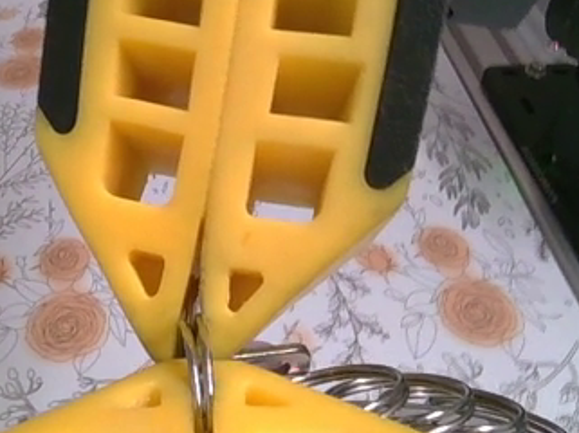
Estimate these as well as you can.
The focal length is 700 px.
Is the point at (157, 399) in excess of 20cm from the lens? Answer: no
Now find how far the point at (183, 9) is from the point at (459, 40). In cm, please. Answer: approx. 47.0cm
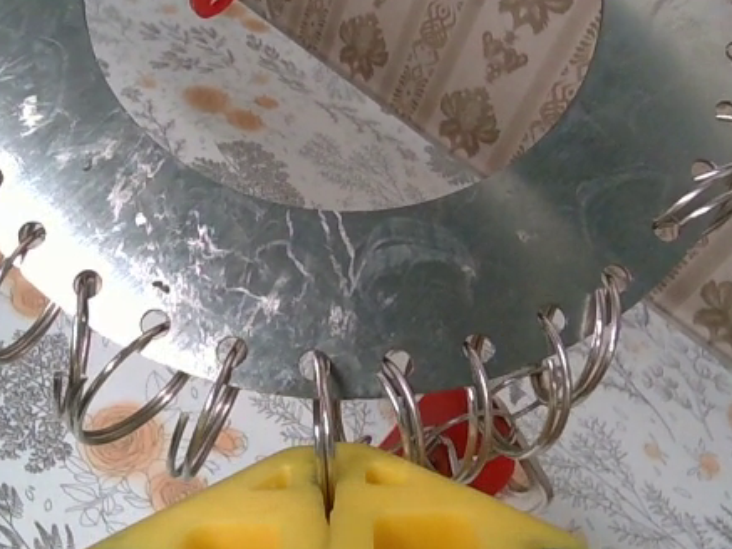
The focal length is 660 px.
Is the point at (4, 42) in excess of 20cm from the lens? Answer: no
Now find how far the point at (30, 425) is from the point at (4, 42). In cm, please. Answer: approx. 28.6cm
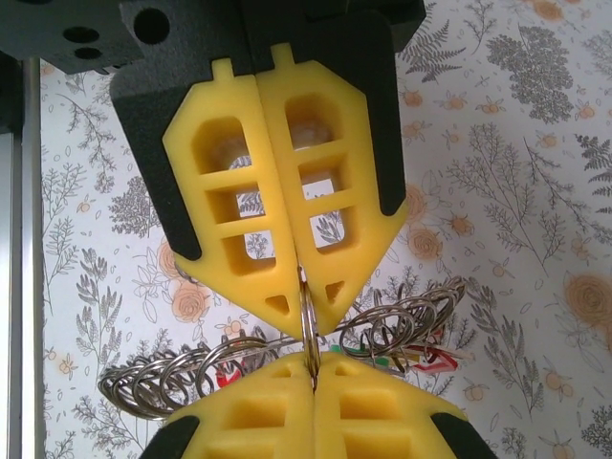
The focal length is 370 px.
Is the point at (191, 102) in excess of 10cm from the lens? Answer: no
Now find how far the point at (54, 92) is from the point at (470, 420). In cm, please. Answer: approx. 47.6cm
